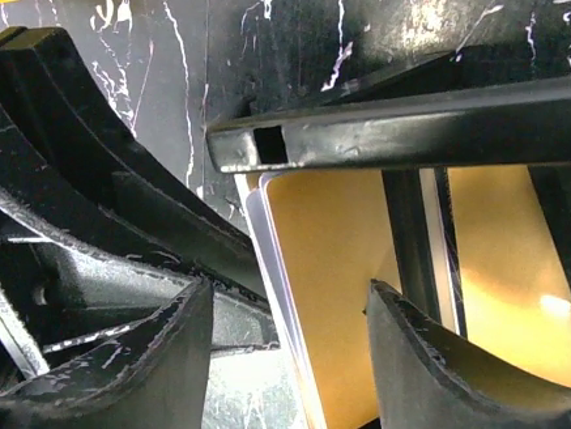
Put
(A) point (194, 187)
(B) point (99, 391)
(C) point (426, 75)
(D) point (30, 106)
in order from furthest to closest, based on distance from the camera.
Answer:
(A) point (194, 187)
(D) point (30, 106)
(C) point (426, 75)
(B) point (99, 391)

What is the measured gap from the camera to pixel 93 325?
15.9cm

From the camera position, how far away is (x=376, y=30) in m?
0.154

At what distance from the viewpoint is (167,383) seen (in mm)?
93

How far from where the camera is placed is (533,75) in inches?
5.19

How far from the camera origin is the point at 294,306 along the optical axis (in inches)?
5.35

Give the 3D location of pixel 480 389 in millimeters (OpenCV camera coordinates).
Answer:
(27, 24, 70)

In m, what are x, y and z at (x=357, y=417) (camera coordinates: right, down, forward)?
(0.022, 0.063, 0.156)

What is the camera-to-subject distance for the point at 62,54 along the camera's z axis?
15.7 centimetres

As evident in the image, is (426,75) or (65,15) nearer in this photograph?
(426,75)

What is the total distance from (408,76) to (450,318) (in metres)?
0.080

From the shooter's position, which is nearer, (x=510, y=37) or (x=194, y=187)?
(x=510, y=37)

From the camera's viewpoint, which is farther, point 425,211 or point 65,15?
point 65,15

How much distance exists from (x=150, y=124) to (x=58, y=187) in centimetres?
10.5

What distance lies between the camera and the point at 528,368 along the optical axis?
153 millimetres

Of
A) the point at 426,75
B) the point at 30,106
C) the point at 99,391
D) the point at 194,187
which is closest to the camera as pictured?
the point at 99,391

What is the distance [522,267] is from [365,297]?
46 mm

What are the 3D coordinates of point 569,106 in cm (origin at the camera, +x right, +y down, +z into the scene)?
(3.5, -1.3, 6.2)

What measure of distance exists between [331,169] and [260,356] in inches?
7.27

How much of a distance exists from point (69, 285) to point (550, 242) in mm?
141

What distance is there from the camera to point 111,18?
0.226 meters

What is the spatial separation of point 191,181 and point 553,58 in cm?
15.6

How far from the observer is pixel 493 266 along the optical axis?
14.9 centimetres
